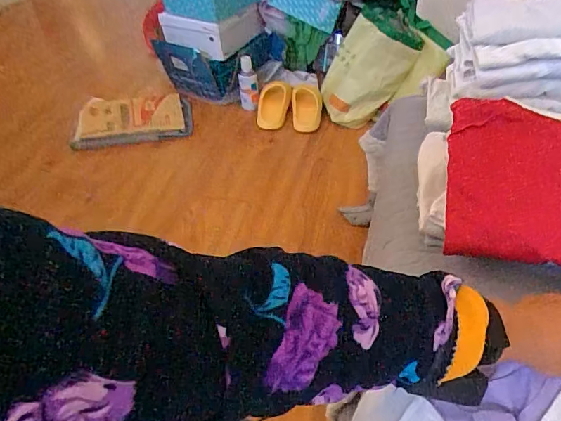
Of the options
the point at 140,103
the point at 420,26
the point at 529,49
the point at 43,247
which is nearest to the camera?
the point at 43,247

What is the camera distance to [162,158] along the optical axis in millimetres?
1542

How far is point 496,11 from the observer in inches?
22.38

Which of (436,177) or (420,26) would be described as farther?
(420,26)

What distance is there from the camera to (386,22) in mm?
1451

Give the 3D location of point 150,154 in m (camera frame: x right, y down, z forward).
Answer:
(-0.412, -0.181, 1.541)

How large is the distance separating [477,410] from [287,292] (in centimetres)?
23.6

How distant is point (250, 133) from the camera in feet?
5.08

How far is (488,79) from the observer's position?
1.827 feet

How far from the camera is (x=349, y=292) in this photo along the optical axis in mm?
253

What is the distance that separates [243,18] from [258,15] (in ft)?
0.19

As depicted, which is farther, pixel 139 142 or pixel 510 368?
pixel 139 142

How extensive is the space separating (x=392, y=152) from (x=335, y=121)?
60.6 cm

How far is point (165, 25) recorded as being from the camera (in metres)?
1.73

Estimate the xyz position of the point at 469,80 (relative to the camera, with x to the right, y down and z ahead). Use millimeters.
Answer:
(266, -183, 588)

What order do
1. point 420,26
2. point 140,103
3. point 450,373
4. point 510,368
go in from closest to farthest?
point 450,373 < point 510,368 < point 420,26 < point 140,103

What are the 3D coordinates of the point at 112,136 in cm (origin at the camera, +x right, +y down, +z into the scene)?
(-53.1, -24.0, 155.9)

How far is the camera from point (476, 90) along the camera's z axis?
573mm

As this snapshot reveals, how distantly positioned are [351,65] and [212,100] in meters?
0.55

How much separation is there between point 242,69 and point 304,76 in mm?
275

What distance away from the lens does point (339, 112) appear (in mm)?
1542

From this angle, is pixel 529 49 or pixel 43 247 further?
pixel 529 49

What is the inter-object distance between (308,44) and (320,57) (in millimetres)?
89
